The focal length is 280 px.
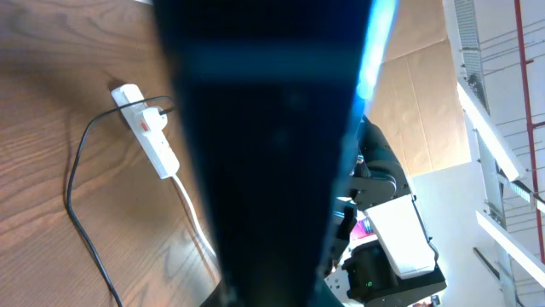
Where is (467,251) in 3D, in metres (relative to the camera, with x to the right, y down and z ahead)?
(2.731, 1.372, 3.874)

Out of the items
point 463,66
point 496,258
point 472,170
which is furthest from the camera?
point 496,258

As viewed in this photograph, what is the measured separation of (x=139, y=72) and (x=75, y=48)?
0.534 ft

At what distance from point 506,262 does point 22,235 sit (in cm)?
496.7

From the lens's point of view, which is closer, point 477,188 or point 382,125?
point 382,125

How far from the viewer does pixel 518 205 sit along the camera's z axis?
326.7cm

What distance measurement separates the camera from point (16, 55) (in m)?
0.380

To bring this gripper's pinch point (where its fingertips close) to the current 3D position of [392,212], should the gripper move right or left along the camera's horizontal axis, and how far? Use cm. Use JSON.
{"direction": "right", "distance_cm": 12.9}

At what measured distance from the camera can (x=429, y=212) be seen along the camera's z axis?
374.3cm

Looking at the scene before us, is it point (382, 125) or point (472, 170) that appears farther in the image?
point (472, 170)

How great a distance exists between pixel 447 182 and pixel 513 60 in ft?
5.250

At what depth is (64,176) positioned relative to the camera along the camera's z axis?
391mm

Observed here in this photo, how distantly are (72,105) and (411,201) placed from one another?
511 mm

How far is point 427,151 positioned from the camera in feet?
2.979

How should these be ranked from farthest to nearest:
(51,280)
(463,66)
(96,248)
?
(463,66), (96,248), (51,280)

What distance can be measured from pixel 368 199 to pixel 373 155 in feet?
0.148

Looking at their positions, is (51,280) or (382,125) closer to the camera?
(51,280)

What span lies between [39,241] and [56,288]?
0.202 ft

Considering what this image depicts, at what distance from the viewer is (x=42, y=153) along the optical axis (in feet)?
1.219

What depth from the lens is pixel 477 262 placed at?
3.912m

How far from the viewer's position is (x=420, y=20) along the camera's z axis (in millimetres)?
776

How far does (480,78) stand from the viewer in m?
3.032

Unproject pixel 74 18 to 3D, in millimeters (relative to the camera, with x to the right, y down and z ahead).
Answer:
(-368, -249, 502)

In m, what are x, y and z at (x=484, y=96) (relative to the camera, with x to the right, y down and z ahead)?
(2.340, -0.638, 3.050)

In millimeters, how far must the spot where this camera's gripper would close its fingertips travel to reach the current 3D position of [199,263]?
605

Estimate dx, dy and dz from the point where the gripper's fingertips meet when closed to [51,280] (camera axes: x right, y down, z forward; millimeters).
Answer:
(-273, 121, 240)

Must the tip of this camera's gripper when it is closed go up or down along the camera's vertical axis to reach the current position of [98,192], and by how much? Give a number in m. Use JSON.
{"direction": "down", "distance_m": 0.027}
